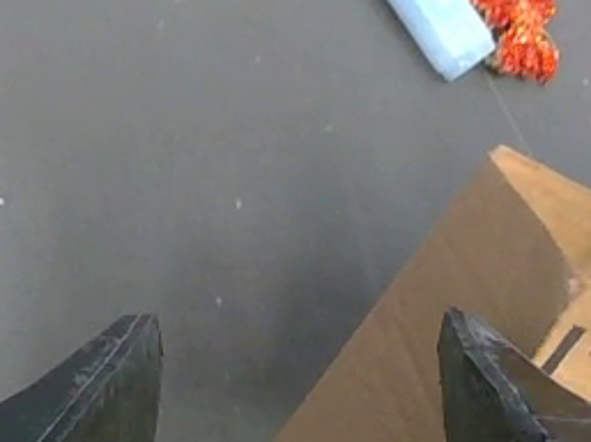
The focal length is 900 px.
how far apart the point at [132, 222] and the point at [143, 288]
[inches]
0.7 inches.

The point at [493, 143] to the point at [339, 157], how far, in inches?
2.3 inches.

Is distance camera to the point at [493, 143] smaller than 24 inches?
Yes.

